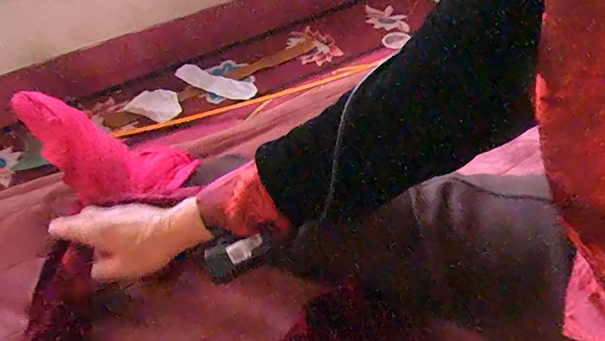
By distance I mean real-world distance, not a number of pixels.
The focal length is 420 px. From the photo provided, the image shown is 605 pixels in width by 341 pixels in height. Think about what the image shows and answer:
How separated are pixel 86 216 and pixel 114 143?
19.9cm

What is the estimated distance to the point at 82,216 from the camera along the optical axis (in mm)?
455

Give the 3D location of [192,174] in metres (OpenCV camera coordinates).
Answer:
(-0.151, 0.006, 0.576)

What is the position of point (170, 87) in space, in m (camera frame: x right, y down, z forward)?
(-0.274, -0.173, 0.874)

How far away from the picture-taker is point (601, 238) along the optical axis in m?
0.255

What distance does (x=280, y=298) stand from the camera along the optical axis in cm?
45.1

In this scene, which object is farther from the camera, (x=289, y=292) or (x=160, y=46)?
(x=160, y=46)

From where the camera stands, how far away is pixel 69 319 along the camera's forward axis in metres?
0.440

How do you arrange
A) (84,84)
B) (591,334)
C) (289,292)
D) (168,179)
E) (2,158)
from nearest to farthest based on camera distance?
(591,334) < (289,292) < (168,179) < (2,158) < (84,84)

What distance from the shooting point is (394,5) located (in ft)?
3.646

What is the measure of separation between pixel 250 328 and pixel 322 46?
701 millimetres

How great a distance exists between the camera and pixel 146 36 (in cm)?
82.6

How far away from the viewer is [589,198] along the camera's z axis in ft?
0.814

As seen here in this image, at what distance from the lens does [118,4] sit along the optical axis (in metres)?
0.887

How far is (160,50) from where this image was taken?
85.8 cm

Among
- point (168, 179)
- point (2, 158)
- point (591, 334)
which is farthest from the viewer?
point (2, 158)

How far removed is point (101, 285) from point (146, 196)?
0.124 m

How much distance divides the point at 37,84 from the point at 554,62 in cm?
89.7

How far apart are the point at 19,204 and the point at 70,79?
30.2cm

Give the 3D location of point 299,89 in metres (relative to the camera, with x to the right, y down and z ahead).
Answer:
(-0.006, -0.159, 0.828)

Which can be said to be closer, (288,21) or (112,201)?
(112,201)

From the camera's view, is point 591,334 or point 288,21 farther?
point 288,21

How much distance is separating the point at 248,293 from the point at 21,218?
15.29 inches
